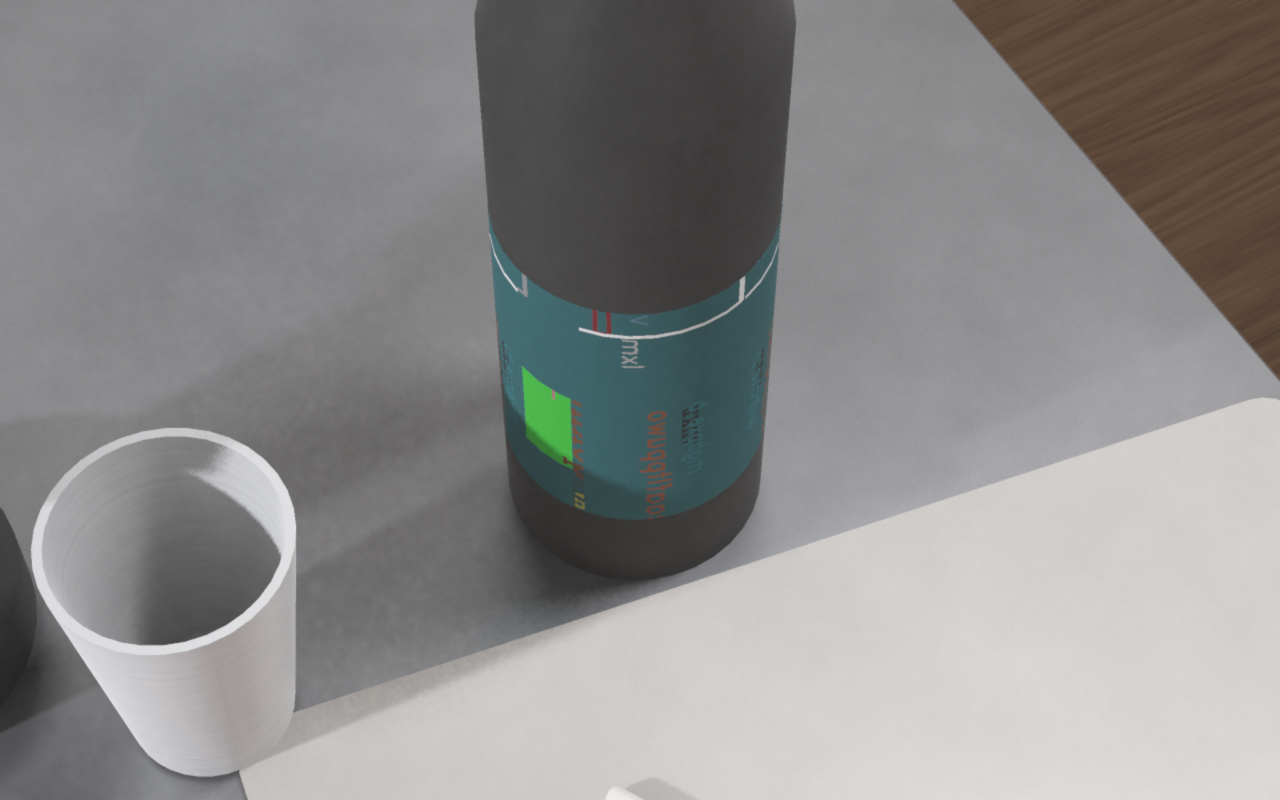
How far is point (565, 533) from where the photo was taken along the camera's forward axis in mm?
863

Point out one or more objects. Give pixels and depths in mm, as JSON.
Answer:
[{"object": "cup", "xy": [173, 578], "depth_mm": 833}]

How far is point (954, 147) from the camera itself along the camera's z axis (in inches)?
38.60

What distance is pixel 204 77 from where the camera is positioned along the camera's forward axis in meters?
0.999

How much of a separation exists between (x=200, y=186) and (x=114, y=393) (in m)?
0.096

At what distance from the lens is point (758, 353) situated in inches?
31.62

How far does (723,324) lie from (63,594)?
0.700 feet

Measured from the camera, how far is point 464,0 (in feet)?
3.350

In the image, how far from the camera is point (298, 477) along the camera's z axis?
2.947 feet

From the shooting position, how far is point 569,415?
0.800 metres

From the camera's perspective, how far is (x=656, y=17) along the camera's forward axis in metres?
0.666

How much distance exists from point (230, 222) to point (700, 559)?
0.226m

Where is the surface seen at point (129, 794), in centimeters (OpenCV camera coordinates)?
(-16.4, 12.7, 83.2)

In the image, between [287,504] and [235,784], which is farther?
[235,784]

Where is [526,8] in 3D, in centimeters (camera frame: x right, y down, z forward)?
(-3.0, -10.3, 68.0)

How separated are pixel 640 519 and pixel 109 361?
214 mm

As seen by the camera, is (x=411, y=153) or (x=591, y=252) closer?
(x=591, y=252)

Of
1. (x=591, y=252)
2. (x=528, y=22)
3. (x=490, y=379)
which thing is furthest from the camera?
(x=490, y=379)
